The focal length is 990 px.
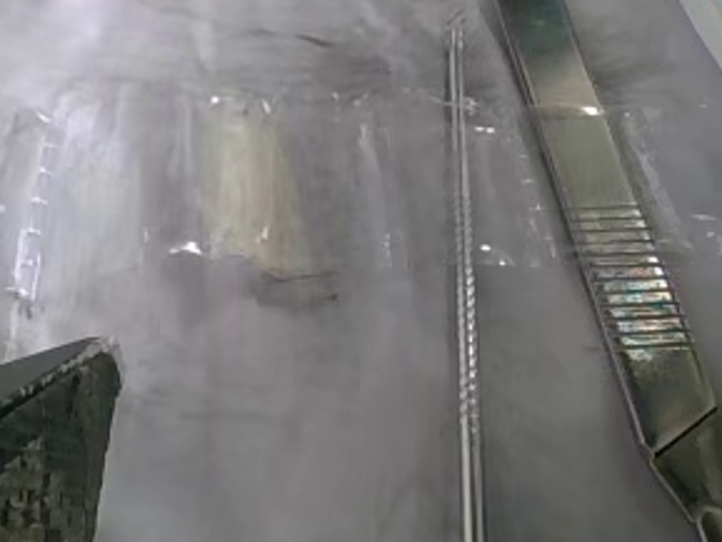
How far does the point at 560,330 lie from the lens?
106mm

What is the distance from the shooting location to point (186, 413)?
10.2cm

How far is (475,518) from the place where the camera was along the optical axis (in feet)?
0.307

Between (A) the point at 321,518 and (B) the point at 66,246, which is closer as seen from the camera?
(A) the point at 321,518

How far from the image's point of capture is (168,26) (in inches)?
5.67

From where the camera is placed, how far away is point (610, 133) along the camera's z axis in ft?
0.419

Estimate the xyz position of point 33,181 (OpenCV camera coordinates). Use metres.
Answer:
(-0.041, -0.011, 0.122)

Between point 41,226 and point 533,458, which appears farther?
point 41,226

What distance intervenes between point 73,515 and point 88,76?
0.239ft

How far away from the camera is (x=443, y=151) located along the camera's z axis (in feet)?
0.411

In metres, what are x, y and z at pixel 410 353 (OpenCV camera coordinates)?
(0.005, 0.009, 0.107)

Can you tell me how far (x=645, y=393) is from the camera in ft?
0.327

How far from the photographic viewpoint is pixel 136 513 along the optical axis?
9.5 centimetres

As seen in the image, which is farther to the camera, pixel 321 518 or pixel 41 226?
pixel 41 226

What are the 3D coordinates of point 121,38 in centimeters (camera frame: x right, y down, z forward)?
(-3.5, -3.4, 14.2)

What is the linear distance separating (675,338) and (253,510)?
48mm

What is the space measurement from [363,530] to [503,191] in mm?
46

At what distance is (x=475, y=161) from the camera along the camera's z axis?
123 millimetres

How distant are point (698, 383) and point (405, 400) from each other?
30 millimetres

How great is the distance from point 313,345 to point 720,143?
0.059m

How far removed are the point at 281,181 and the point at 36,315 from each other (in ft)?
0.109
